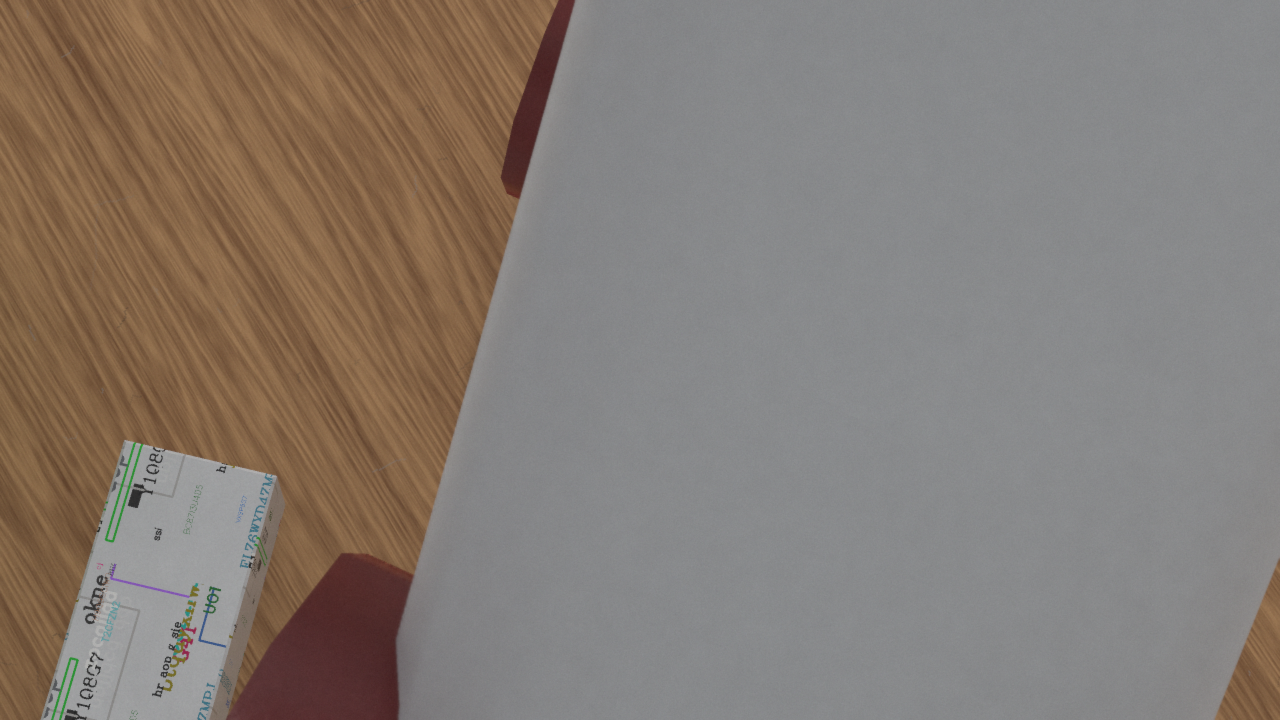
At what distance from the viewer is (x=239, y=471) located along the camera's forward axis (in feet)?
2.06

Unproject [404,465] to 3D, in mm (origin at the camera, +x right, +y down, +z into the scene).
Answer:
(-69, 31, 671)

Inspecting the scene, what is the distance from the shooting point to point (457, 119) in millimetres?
702

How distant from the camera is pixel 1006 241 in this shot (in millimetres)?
171

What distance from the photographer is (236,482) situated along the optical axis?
62.7cm

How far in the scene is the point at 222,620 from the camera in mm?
616

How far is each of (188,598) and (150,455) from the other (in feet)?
0.14

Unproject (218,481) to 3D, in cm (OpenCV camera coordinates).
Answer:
(-11.5, 3.3, 62.7)

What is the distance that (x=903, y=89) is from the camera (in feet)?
0.56

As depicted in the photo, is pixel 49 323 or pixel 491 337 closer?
pixel 491 337

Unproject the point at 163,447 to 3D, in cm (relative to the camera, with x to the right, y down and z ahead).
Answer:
(-13.8, 2.5, 66.6)

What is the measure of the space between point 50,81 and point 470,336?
0.15 meters

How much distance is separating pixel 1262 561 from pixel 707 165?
60 mm

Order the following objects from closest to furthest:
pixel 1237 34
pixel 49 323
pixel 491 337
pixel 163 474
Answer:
1. pixel 1237 34
2. pixel 491 337
3. pixel 163 474
4. pixel 49 323

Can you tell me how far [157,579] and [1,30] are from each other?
0.19 meters

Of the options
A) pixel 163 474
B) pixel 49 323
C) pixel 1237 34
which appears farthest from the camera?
pixel 49 323

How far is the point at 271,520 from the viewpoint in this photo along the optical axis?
640 mm

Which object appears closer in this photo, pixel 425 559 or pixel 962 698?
pixel 962 698

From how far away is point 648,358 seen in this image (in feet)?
0.60

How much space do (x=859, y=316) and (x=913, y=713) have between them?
33 millimetres

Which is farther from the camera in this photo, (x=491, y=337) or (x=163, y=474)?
(x=163, y=474)

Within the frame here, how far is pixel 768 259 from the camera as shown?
0.18 m
